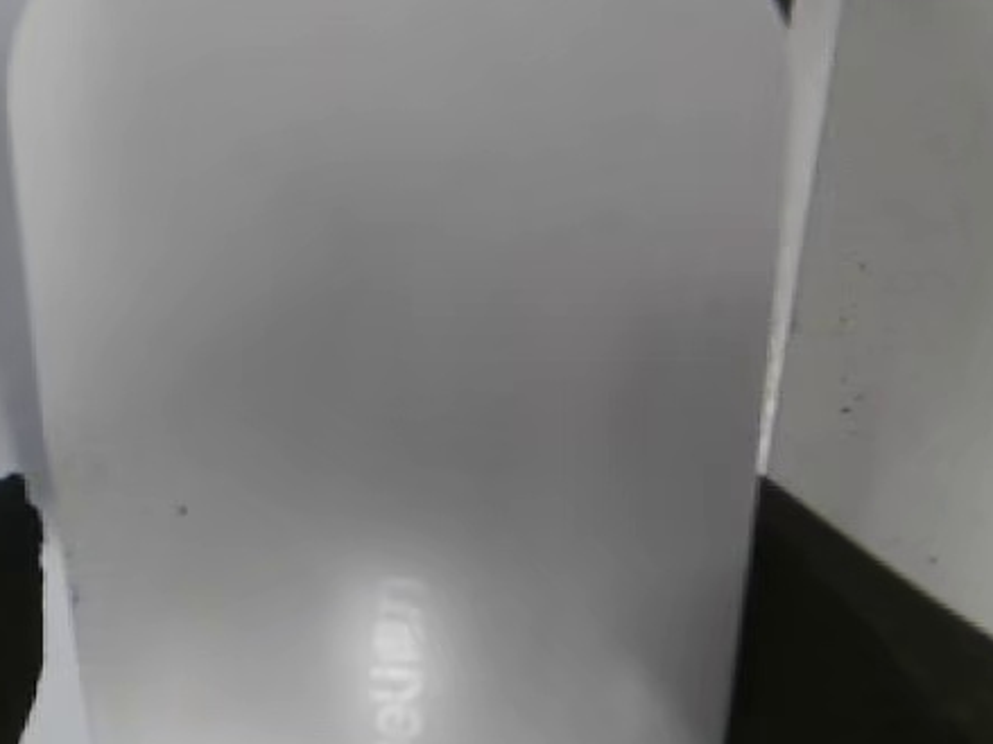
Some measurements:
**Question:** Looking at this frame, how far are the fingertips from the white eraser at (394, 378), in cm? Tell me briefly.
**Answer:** Right now, the white eraser at (394, 378) is 3.3 centimeters from the gripper tips.

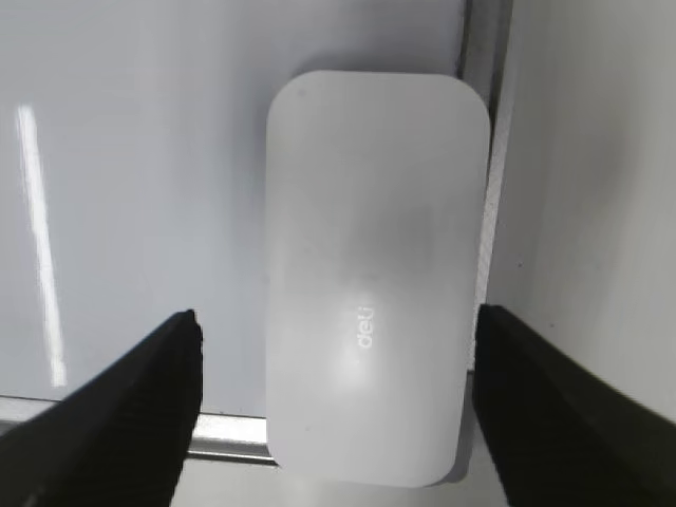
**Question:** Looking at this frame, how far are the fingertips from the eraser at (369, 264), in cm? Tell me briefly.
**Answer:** Right now, the eraser at (369, 264) is 3.4 centimeters from the gripper tips.

